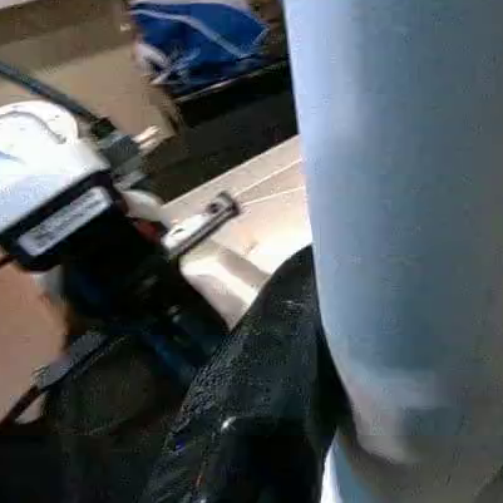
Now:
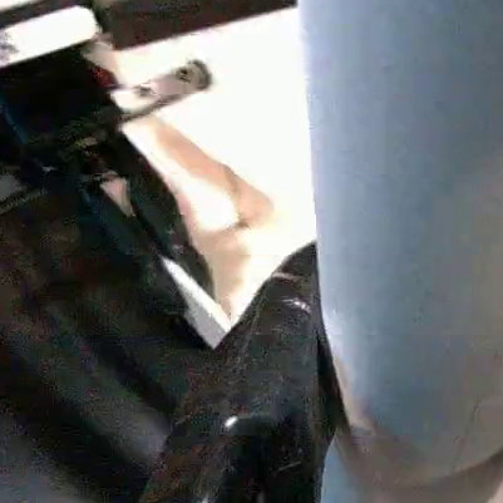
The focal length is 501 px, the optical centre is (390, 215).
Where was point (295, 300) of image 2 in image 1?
on the gripper
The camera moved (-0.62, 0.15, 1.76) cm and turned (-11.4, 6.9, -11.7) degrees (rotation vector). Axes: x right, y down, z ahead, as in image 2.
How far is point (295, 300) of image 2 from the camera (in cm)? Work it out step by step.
Same point in image 1: it moves with the camera, so can't triangulate
Depth by eye ~ 7.1 cm
